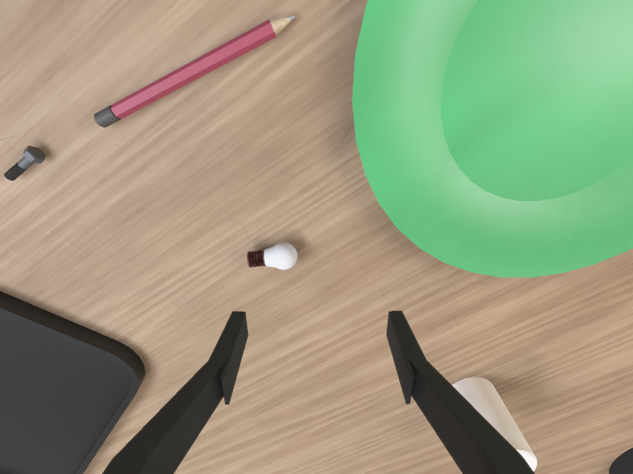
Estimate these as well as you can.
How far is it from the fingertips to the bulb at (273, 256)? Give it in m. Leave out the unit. 0.084
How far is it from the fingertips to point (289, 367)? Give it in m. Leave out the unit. 0.165
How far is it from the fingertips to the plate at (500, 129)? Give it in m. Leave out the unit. 0.161
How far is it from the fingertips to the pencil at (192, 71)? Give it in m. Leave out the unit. 0.149
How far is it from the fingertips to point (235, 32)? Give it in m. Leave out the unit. 0.159
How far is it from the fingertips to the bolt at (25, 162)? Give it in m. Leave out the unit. 0.201
